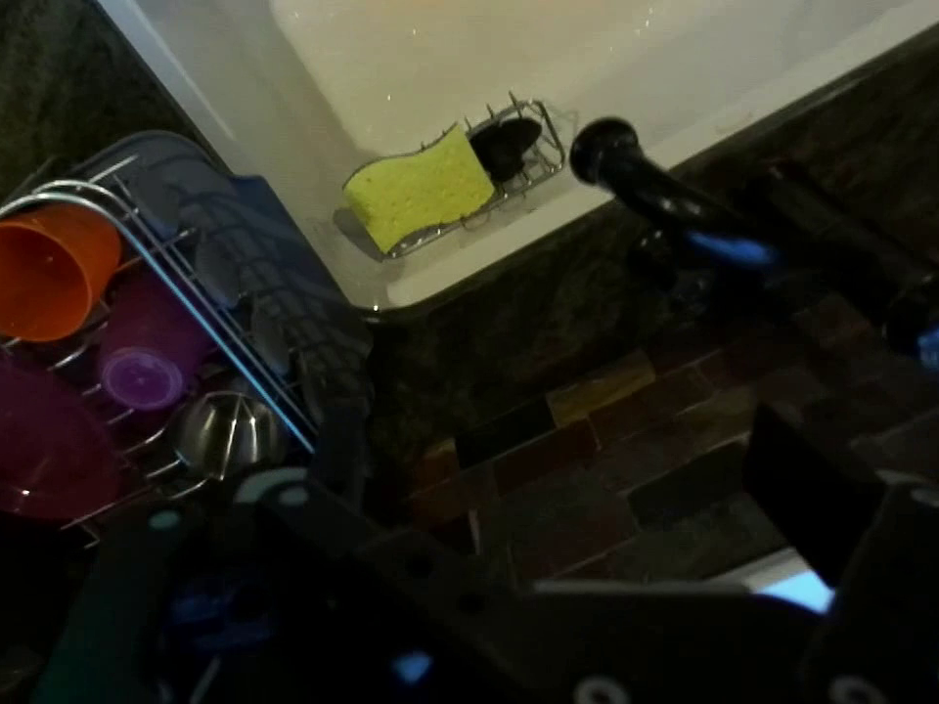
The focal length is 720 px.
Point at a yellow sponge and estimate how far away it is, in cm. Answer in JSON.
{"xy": [410, 192], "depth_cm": 61.9}
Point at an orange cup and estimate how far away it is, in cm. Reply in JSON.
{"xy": [36, 265], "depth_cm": 48.8}
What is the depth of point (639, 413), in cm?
60.9
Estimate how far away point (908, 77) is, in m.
0.546
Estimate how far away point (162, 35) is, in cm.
52.5
